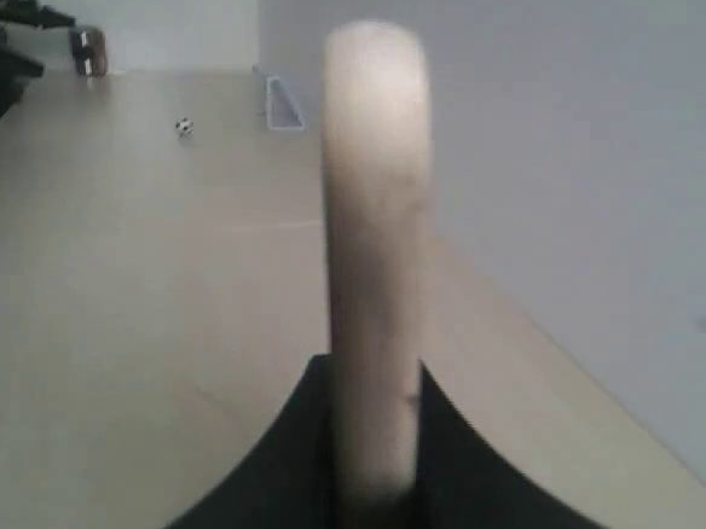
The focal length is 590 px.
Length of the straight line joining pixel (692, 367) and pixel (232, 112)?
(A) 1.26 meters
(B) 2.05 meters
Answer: A
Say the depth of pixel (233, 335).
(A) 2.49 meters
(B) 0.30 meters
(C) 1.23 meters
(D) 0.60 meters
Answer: D
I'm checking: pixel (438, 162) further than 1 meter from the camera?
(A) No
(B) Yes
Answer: A
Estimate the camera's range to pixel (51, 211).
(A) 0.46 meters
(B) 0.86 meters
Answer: B
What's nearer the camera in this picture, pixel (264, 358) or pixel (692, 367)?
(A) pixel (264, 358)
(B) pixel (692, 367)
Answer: B
